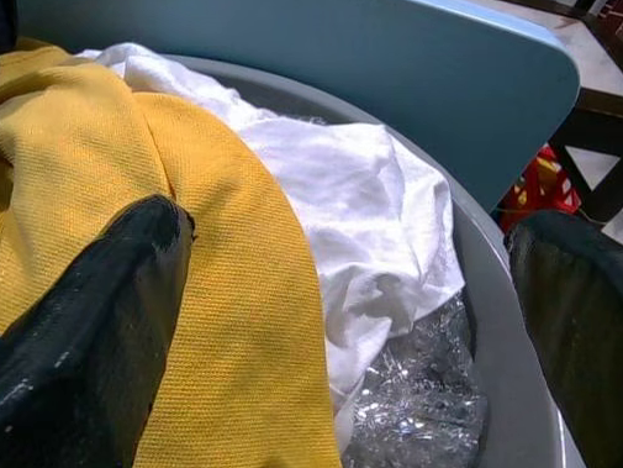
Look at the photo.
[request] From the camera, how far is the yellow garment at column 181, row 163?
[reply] 14.4 centimeters.
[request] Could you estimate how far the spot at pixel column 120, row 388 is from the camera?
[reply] 7.0 centimeters.
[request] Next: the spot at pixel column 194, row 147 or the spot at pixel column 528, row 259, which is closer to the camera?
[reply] The spot at pixel column 528, row 259.
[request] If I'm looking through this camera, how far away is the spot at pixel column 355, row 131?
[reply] 21.0 centimeters.
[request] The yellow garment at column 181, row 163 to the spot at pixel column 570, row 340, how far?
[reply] 10.9 centimeters.
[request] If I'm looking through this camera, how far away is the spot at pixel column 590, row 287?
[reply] 7.6 centimeters.
